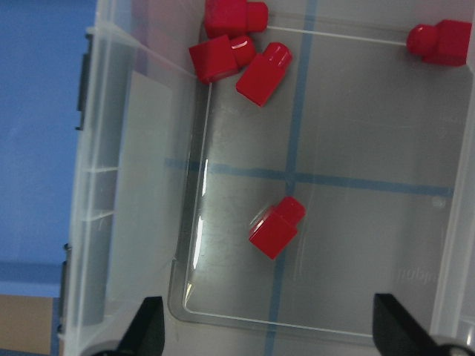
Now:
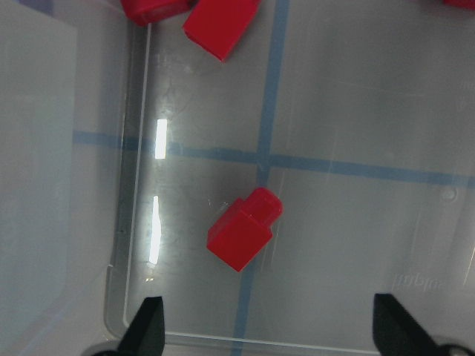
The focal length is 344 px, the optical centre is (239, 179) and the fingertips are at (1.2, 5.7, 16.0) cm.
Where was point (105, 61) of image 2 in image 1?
[182, 109]
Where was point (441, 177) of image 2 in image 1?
[431, 189]
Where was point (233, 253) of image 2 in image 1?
[268, 245]
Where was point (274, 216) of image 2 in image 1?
[299, 217]
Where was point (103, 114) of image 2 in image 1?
[179, 145]
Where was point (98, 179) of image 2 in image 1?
[173, 190]
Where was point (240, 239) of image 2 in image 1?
[273, 233]
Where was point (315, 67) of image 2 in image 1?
[328, 108]
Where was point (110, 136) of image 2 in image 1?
[180, 161]
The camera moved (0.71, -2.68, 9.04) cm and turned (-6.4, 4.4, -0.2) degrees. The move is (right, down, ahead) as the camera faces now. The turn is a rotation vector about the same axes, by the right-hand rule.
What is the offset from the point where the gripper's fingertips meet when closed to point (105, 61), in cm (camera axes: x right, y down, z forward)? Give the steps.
Match in image 1: (182, 109)
Lens distortion: small
Without the rotation = (182, 109) rotated by (6.4, -4.4, 0.2) degrees = (153, 66)
Disparity in x = 153 - 105 = 48 px
Pixels from centre = 153 - 239 = -86 px
Depth = (focal length * move right - pixels from centre * move ahead) / disparity = (344 * 0.71 - (-86) * 9.04) / 48 = (244.24 - (-777.44)) / 48 = 1021.68 / 48 = 21.3 cm
Right of the camera = (x - centre x) * depth / focal length = (105 - 239) * 21.3 / 344 = -8.3 cm
Down from the camera = (y - centre y) * depth / focal length = (61 - 179) * 21.3 / 344 = -7.3 cm
Offset = (right, down, depth) - fingertips = (-8.3, -7.3, 21.3) - (1.2, 5.7, 16.0) = (-9.5, -13.0, 5.3) cm
Between the fingers? no
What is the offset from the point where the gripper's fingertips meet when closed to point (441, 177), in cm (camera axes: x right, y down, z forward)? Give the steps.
Match in image 1: (431, 189)
Lens distortion: small
Without the rotation = (431, 189) rotated by (6.4, -4.4, 0.2) degrees = (398, 151)
Disparity in x = 398 - 441 = -43 px
Pixels from centre = 398 - 239 = 159 px
Depth = (focal length * move right - pixels from centre * move ahead) / disparity = (344 * 0.71 - 159 * 9.04) / (-43) = (244.24 - 1437.36) / (-43) = -1193.12 / (-43) = 27.7 cm
Right of the camera = (x - centre x) * depth / focal length = (441 - 239) * 27.7 / 344 = 16.3 cm
Down from the camera = (y - centre y) * depth / focal length = (177 - 179) * 27.7 / 344 = -0.2 cm
Offset = (right, down, depth) - fingertips = (16.3, -0.2, 27.7) - (1.2, 5.7, 16.0) = (15.1, -5.9, 11.7) cm
Between the fingers? no
